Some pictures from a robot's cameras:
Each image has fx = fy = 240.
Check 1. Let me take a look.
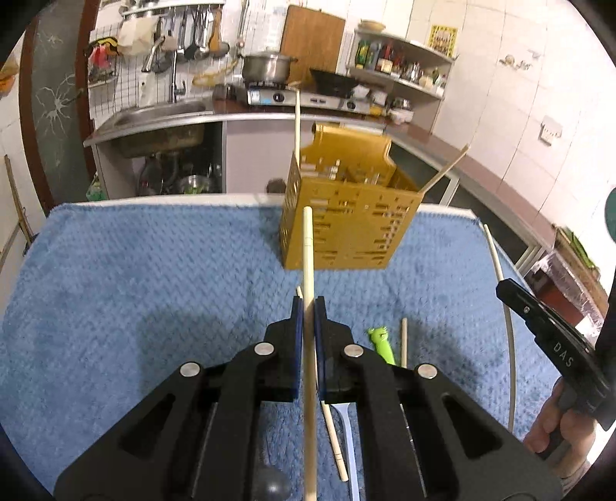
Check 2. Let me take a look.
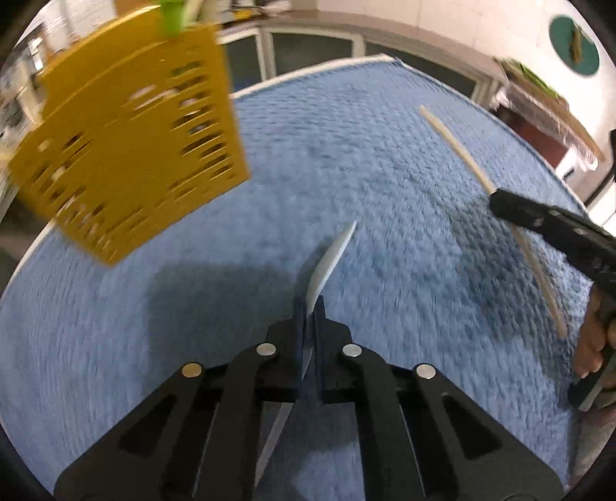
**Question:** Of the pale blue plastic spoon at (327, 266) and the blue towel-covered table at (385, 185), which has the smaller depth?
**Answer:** the pale blue plastic spoon

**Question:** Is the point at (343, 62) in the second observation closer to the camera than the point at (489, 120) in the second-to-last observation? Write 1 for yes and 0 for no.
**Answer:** 1

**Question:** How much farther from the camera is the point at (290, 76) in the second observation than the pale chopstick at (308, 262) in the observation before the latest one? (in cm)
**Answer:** 17.0 cm

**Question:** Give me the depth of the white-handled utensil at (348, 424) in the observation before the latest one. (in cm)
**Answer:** 17.1 cm

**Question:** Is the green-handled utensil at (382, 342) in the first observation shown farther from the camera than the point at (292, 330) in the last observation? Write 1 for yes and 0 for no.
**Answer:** 1

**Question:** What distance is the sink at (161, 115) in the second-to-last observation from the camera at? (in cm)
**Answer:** 77.6 cm

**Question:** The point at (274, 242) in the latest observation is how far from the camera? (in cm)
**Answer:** 16.1 cm

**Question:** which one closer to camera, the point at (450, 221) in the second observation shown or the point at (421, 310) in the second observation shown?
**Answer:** the point at (421, 310) in the second observation shown

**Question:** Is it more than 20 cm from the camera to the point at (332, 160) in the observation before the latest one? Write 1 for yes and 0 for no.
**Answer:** 1

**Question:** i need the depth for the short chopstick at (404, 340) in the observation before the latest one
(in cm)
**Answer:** 24.9 cm

